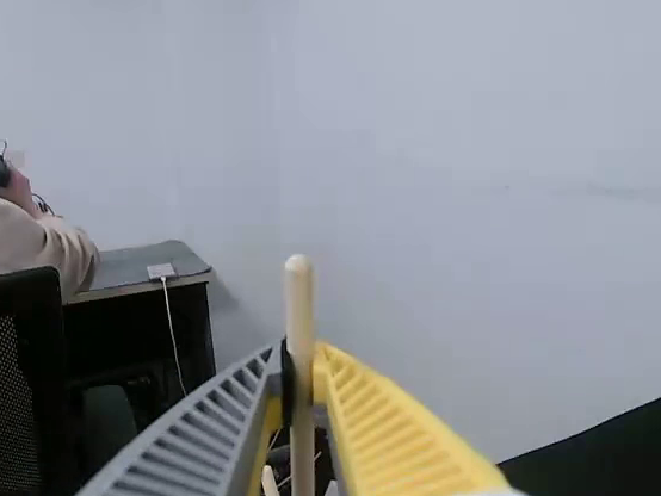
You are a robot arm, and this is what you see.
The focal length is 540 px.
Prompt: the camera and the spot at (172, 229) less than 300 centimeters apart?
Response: yes

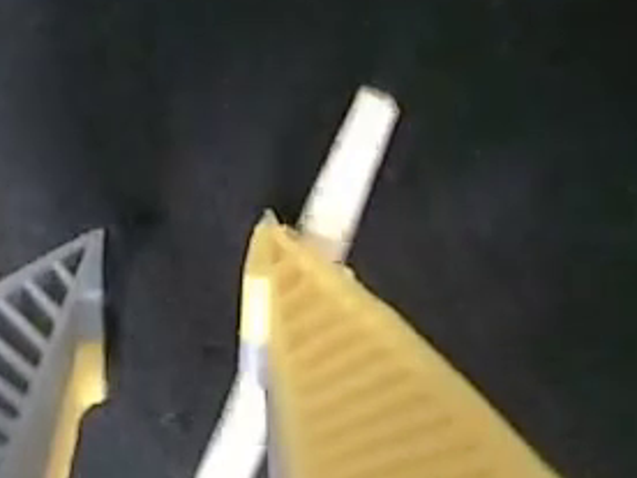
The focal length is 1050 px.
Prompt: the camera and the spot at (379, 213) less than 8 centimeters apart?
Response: no

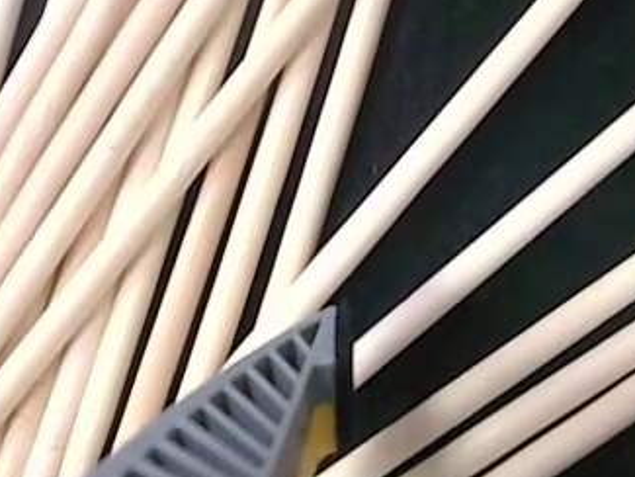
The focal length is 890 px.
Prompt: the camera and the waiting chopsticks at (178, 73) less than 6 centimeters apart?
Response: no

